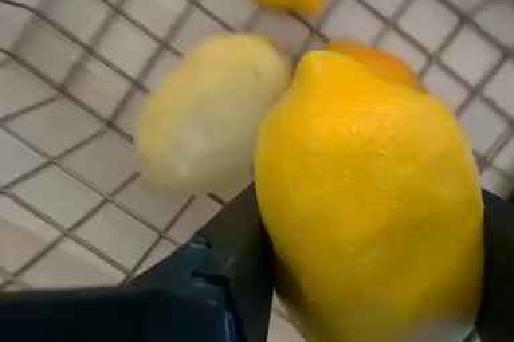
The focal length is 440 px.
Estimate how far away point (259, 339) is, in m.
0.080
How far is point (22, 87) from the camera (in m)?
0.220
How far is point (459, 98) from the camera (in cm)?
22.4
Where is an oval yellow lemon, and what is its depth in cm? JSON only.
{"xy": [369, 205], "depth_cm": 7.8}
